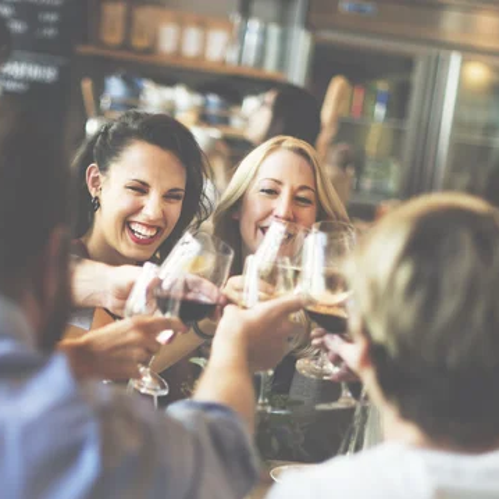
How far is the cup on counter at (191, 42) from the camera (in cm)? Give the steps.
Endpoints: (194, 21), (190, 58)
True size ≈ 20.1 cm
Apparent size = √((194 - 190)² + (58 - 21)²) = 37 px
Focal length ≈ 950 px
Distance from the camera = focal length × true size / apparent size = 950 × 20.1 / 37 = 516.1 cm
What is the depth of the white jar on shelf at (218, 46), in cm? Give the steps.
Endpoints: (217, 27), (217, 62)
True size ≈ 18.9 cm
Apparent size = 62 - 27 = 35 px
Distance from the camera = focal length × true size / apparent size = 950 × 18.9 / 35 = 513.0 cm
